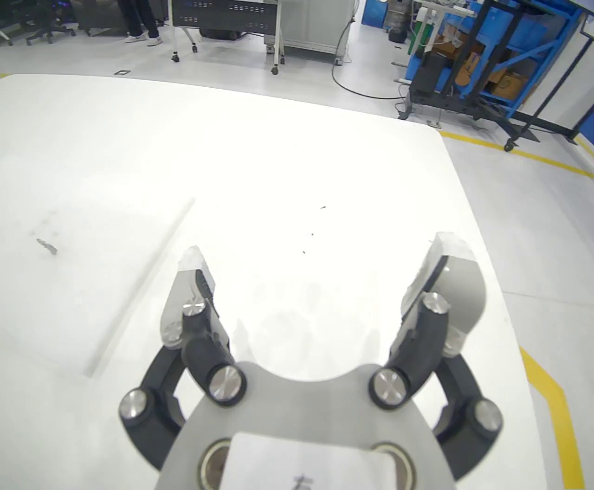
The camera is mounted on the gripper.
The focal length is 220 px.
**Question:** the depth at pixel (382,329) (mm)?
**Answer:** about 222 millimeters

**Question:** Find the depth of pixel (377,11). Give it in mm.
**Answer:** about 3290 millimeters

**Question:** Pick the nearer of pixel (213,160) and pixel (505,237).
**Answer:** pixel (213,160)

**Question:** Report the depth value at pixel (234,112). Give it in mm.
**Answer:** about 427 millimeters

**Question:** From where the camera stands, is pixel (166,210) or pixel (548,138) closer?
**Answer:** pixel (166,210)

